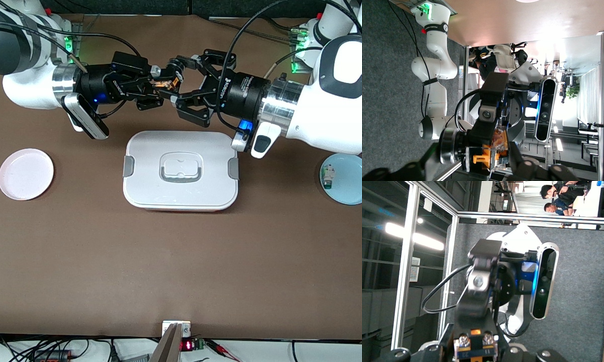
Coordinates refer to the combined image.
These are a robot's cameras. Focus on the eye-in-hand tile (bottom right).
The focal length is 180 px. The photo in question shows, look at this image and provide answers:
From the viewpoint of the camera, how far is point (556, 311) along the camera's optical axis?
1296 mm

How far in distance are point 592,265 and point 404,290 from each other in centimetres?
121.8

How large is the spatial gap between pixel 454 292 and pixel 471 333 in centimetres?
137.8

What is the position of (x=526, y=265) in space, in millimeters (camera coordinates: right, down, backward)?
(67, -10, -272)

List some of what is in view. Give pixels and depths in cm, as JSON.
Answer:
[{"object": "switch", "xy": [475, 360], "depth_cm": 13.0}]

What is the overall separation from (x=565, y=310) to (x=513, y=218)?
770mm

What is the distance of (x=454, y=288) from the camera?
4.879ft

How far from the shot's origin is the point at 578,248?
127.4cm

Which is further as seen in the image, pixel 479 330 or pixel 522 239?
pixel 522 239

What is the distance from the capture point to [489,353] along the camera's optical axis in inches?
5.01

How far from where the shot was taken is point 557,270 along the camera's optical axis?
1.31 meters

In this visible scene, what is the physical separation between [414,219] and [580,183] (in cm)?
236.7

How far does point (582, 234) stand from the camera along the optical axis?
1270 millimetres

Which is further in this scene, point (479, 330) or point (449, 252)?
point (449, 252)

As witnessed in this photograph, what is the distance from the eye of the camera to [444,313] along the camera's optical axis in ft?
4.87

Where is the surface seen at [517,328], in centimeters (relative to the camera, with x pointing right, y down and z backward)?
(7.0, 11.7, -36.9)

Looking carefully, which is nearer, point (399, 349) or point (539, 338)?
point (399, 349)

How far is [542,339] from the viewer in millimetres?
1313
